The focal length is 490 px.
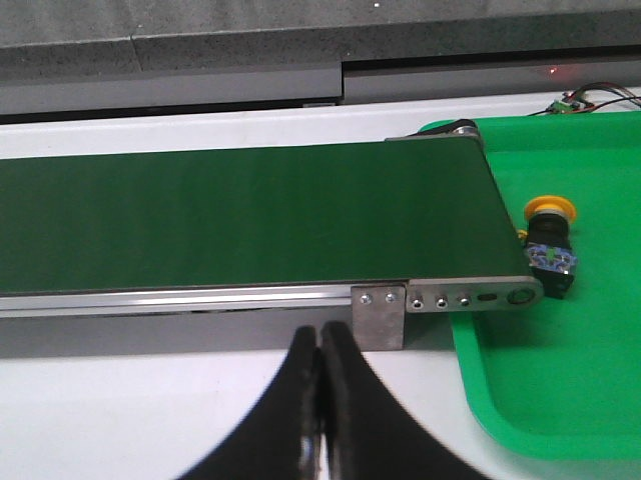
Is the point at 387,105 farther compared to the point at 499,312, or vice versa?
the point at 387,105

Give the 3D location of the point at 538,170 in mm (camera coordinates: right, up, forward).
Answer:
(209, 55, 469)

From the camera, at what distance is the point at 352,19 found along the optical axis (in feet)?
1.698

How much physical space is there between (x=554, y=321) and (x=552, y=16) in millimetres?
325

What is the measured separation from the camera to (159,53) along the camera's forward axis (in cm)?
52.8

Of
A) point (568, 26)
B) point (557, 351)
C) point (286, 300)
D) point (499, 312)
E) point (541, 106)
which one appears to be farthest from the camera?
point (541, 106)

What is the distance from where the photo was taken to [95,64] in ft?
1.759

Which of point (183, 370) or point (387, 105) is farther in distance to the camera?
point (387, 105)

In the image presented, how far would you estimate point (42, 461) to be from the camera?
0.303m

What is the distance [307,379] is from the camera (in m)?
0.087

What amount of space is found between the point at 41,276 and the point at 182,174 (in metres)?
0.124

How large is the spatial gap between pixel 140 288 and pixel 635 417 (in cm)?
31.0

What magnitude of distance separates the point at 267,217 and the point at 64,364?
17.9 centimetres

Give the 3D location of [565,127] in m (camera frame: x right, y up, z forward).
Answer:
(0.237, 0.097, 0.476)

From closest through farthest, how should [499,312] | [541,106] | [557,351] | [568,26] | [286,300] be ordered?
[286,300] < [557,351] < [499,312] < [568,26] < [541,106]

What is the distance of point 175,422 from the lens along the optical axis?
0.316 meters

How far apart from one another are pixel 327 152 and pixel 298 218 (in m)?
0.079

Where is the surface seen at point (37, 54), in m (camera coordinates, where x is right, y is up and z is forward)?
(-0.298, 0.185, 0.529)

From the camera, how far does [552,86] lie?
577 millimetres

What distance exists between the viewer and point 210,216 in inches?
13.85

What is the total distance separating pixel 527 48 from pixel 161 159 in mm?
392

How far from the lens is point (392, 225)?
0.333m
